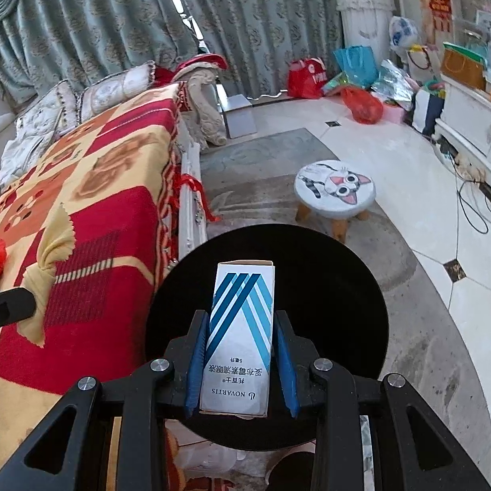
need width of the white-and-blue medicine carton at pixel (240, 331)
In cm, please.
2.7 cm
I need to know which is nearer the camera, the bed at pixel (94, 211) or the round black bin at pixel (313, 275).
the round black bin
